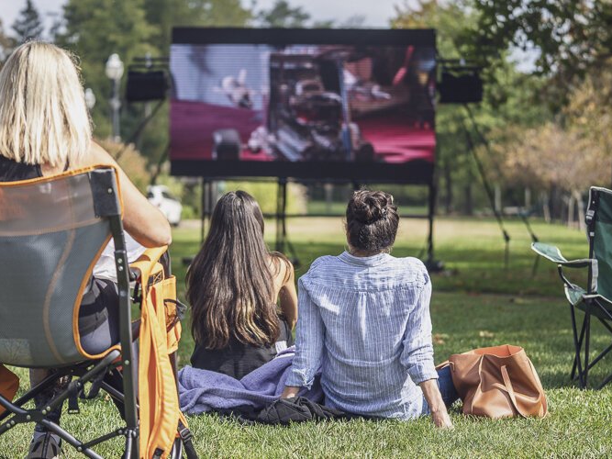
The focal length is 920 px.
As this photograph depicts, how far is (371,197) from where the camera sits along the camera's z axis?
14.1 ft

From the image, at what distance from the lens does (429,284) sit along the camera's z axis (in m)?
4.48

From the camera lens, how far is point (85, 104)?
10.5ft

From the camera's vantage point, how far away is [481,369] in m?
4.71

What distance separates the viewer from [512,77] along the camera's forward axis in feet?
154

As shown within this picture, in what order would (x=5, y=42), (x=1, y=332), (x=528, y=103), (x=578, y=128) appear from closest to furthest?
(x=1, y=332) < (x=528, y=103) < (x=5, y=42) < (x=578, y=128)

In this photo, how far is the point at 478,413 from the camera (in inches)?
183

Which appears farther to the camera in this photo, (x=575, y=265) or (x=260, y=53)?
(x=260, y=53)

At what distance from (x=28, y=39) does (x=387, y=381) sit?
7.57 ft

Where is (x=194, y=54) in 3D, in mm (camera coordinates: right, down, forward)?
(-1734, -2707, 14267)

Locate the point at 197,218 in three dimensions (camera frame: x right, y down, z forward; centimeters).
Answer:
(-454, -44, 3865)

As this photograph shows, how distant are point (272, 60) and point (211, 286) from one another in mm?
9692

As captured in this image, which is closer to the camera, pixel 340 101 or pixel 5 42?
pixel 340 101

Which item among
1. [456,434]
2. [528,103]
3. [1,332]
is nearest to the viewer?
[1,332]

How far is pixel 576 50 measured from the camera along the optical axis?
1476cm

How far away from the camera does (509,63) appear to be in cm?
4612

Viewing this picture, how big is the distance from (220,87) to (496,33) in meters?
4.24

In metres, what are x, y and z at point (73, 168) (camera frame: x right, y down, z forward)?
(-0.78, -0.20, 3.08)

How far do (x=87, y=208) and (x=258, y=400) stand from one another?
2054mm

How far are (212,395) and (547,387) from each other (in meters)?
2.12

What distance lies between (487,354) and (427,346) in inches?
23.0

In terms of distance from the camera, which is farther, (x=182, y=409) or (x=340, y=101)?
(x=340, y=101)

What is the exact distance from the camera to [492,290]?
42.0 ft
